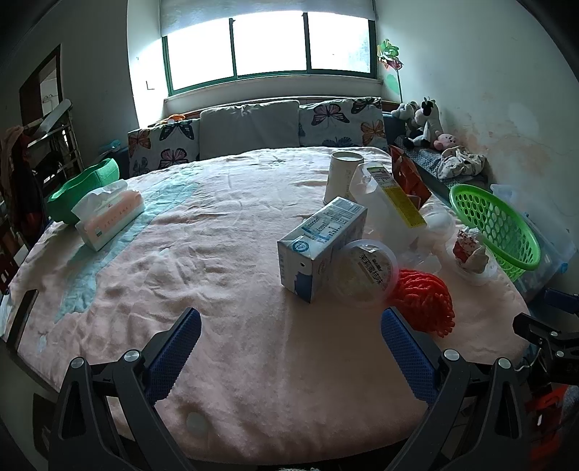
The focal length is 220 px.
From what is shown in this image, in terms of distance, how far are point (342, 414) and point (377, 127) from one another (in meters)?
1.421

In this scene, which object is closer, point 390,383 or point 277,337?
point 390,383

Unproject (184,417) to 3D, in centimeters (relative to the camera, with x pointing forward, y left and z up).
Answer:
(13.0, 8.6, -14.2)

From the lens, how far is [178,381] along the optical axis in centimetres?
15.6

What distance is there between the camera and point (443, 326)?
15.0 centimetres

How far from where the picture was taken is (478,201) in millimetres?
404

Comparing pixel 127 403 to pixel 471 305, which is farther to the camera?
pixel 471 305

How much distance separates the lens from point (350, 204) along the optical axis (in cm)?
24.2

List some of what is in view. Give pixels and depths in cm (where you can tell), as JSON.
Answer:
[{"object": "clear lidded cup", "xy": [366, 273]}, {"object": "pink table cover", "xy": [224, 290], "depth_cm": 24.0}, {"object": "green bowl", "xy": [79, 188]}, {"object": "red foam net", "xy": [423, 304]}, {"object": "tissue box", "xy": [108, 214], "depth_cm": 33.2}, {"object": "milk carton", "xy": [318, 246], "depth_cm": 19.2}]

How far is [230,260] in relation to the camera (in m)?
0.278

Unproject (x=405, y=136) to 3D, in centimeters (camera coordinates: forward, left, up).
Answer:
(122.0, -79.0, 74.0)

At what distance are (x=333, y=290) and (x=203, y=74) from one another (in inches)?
90.26

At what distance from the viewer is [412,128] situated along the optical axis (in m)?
1.167

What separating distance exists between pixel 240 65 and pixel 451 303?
90.19 inches

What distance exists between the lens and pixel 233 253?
0.946 feet

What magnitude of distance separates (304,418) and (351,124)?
52.59 inches

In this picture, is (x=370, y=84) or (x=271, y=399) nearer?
(x=271, y=399)

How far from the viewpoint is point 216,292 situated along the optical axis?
9.33 inches
